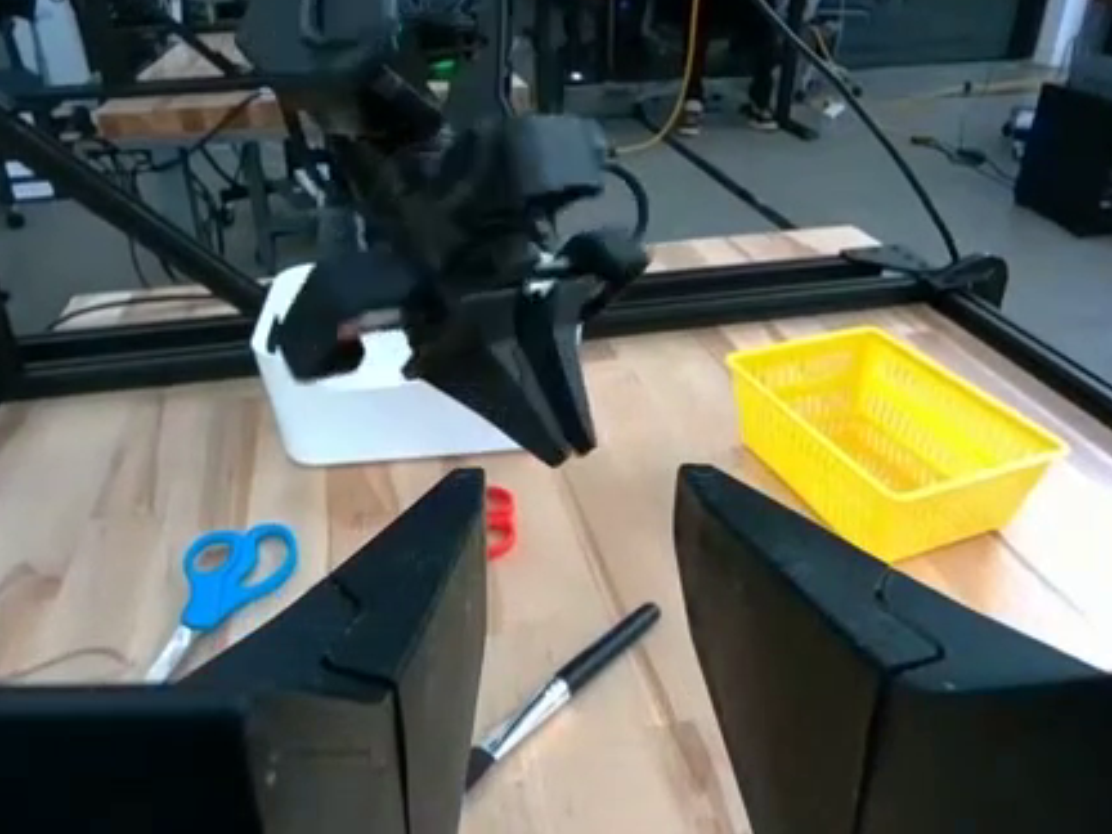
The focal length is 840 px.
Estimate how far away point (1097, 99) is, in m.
2.961
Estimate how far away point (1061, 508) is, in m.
0.463
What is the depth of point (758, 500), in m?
0.095
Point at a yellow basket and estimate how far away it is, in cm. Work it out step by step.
Location: (915, 462)
Edge pixels: (734, 353), (1005, 522)
Span in pixels = √((1005 - 734)² + (522 - 353)²) = 319 px
Physical span ≈ 17.0 cm
Depth = focal length × physical span / span in pixels = 840 × 17.0 / 319 = 44.8 cm
